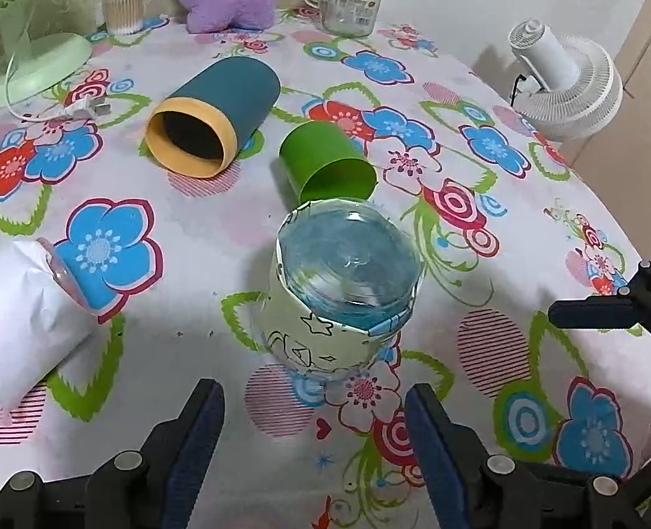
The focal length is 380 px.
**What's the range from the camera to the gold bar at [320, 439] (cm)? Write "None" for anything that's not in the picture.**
None

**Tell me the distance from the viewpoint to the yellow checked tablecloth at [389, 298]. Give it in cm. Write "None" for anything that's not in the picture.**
None

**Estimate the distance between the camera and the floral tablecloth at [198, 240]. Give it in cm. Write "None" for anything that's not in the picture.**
22.7 cm

